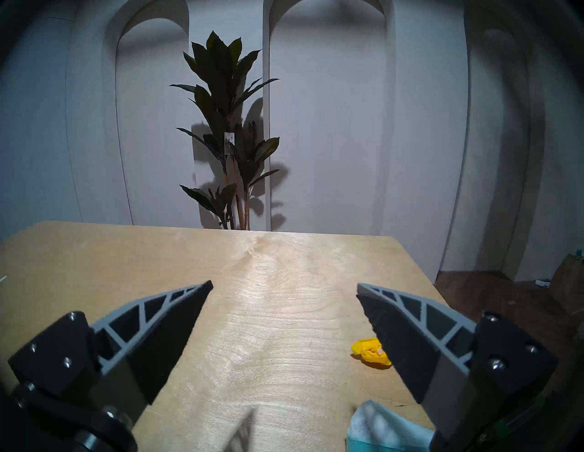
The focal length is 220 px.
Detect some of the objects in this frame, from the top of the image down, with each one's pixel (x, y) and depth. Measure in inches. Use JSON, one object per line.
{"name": "green potted plant", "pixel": [219, 65], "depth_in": 39.5}
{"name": "yellow crumpled object", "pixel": [370, 350], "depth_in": 8.2}

